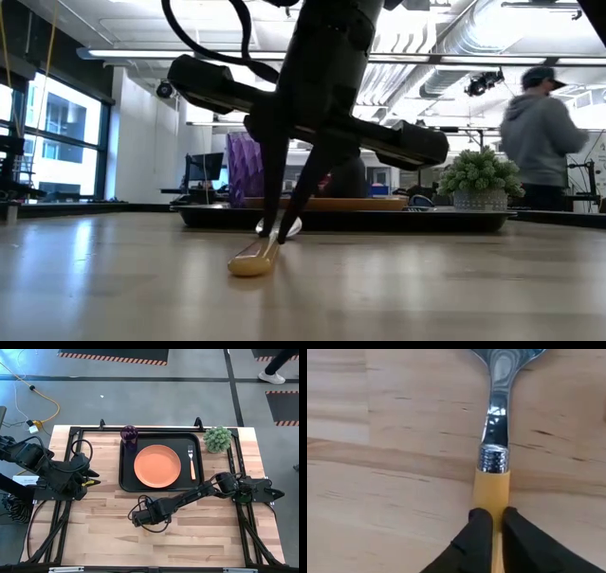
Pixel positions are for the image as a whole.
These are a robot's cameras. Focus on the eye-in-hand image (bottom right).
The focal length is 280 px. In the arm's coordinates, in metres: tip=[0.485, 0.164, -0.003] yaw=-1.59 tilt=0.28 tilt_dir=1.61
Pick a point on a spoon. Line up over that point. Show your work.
Spoon: at (497, 408)
Where the gripper would land: (498, 518)
Gap right in the image ≈ 0.000 m
Gap up in the image ≈ 0.044 m
Image right, in the arm's axes = (cos(yaw), sin(yaw)) = (cos(-1.59), sin(-1.59)) = (-0.019, -1.000)
Image up, in the arm's axes = (-sin(yaw), cos(yaw)) = (1.000, -0.019)
Move = gap right · image right + gap up · image up = 0.000 · (-0.019, -1.000) + 0.044 · (1.000, -0.019) = (0.044, -0.001) m
Target = tip + move = (0.485, 0.164) + (0.044, -0.001) = (0.529, 0.163) m
Distance to move = √(0.044² + (-0.001)²) = 0.044 m
Already lined up (within 0.02 m)? 0.044 ≥ 0.02, so no
